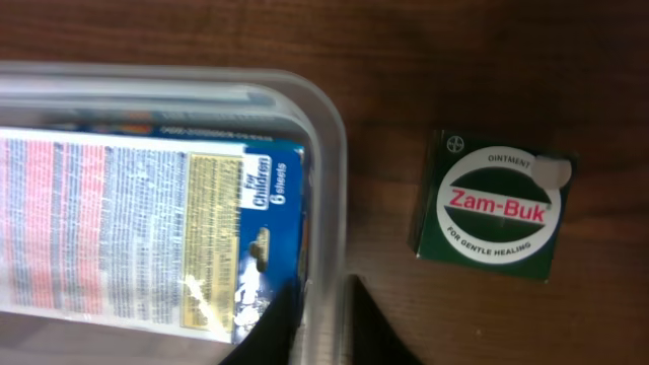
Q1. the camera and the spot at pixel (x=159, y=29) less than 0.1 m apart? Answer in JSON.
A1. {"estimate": false}

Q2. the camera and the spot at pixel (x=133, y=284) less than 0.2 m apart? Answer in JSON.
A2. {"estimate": true}

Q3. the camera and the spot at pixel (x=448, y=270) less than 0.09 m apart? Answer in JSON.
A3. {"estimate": false}

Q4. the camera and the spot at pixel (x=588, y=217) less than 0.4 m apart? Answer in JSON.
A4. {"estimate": true}

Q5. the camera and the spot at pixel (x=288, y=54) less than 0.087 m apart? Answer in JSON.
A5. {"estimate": false}

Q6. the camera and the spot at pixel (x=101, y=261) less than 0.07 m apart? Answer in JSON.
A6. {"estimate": false}

